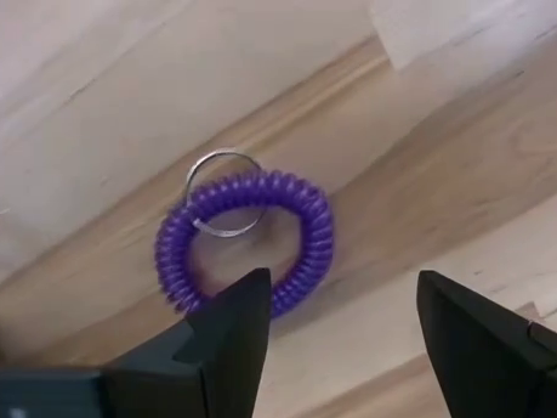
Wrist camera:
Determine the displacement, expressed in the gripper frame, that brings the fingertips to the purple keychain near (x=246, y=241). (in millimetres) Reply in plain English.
32 mm left, 7 mm up and 18 mm forward in the gripper frame.
